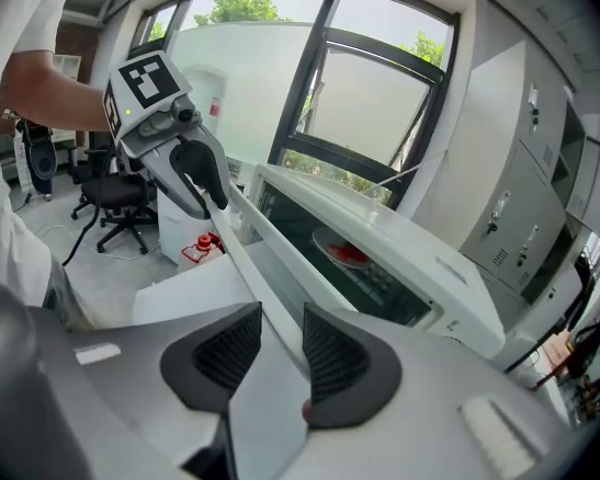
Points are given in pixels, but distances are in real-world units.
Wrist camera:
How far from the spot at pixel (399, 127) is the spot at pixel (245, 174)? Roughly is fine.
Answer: Roughly 130 centimetres in a straight line.
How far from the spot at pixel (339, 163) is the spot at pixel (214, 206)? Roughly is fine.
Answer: Roughly 103 centimetres in a straight line.
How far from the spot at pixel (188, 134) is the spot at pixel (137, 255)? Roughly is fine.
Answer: Roughly 136 centimetres in a straight line.
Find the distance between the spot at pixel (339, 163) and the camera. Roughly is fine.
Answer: Close to 103 centimetres.
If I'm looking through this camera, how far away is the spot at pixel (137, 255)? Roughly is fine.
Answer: Maybe 93 centimetres.
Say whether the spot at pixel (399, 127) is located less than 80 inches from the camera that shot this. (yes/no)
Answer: Yes
